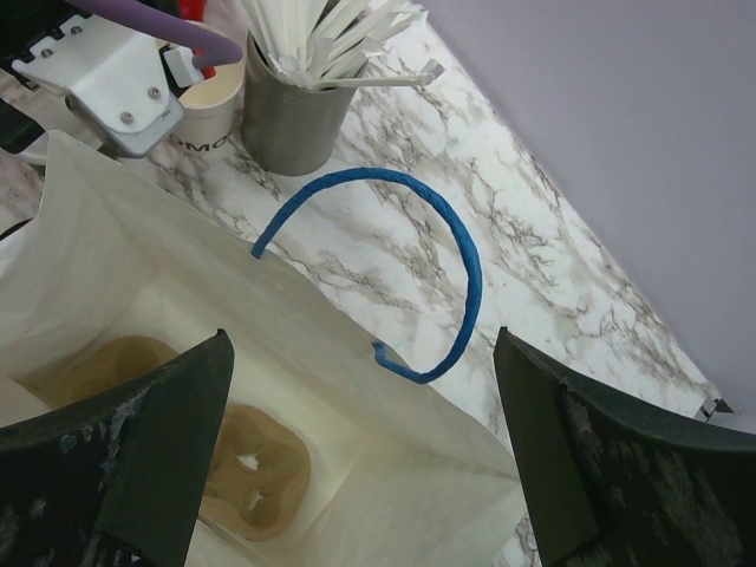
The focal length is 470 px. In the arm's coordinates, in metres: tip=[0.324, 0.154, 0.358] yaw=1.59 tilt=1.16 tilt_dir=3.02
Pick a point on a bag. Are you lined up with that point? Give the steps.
Bag: pixel (416, 487)
Going straight down, the gripper lands at: (269, 393)
Offset right in the picture ≈ 0.087 m
Offset up in the picture ≈ -0.070 m
Picture right, in the arm's axes = (cos(yaw), sin(yaw)) = (cos(1.59), sin(1.59)) = (-0.019, 1.000)
Picture up, in the arm's axes = (-sin(yaw), cos(yaw)) = (-1.000, -0.019)
Move = offset right * picture right + offset up * picture up = 0.087 * (-0.019, 1.000) + (-0.070) * (-1.000, -0.019) = (0.068, 0.088) m
New position = tip + move = (0.324, 0.154) + (0.068, 0.088) = (0.392, 0.242) m
Distance to move = sqrt(0.068^2 + 0.088^2) = 0.111 m
Lined up (within 0.02 m)? 0.111 >= 0.02, so no
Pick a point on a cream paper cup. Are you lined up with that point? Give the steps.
Cream paper cup: pixel (203, 130)
Going straight down, the gripper lands at: (269, 393)
Offset right in the picture ≈ -0.080 m
Offset up in the picture ≈ 0.242 m
Picture right, in the arm's axes = (cos(yaw), sin(yaw)) = (cos(1.59), sin(1.59)) = (-0.019, 1.000)
Picture up, in the arm's axes = (-sin(yaw), cos(yaw)) = (-1.000, -0.019)
Move = offset right * picture right + offset up * picture up = -0.080 * (-0.019, 1.000) + 0.242 * (-1.000, -0.019) = (-0.240, -0.085) m
New position = tip + move = (0.324, 0.154) + (-0.240, -0.085) = (0.084, 0.069) m
Distance to move = sqrt((-0.240)^2 + (-0.085)^2) = 0.255 m
Lined up (within 0.02 m)? 0.255 >= 0.02, so no
